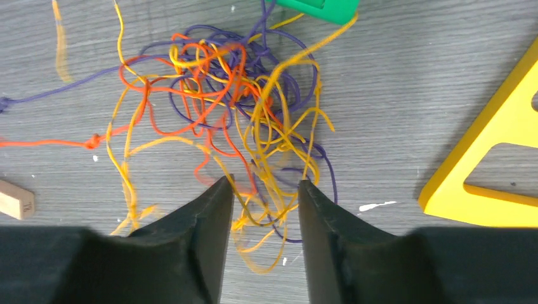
[request] Determine if the knot @ <92, 142> is positioned left of the end effector. (Y/N)
[reply] Y
[request] How far forward along the approach axis does the small wooden block @ <17, 206> sit relative to the gripper's fingertips in meters?
[reply] 0.04
[request] quick check: the small wooden block @ <17, 206> left or right of the tool tip
[reply] left
[request] what's the forward distance to the knot @ <92, 142> from the fingertips along the gripper's pointing direction
Give it in meters.
[reply] 0.07
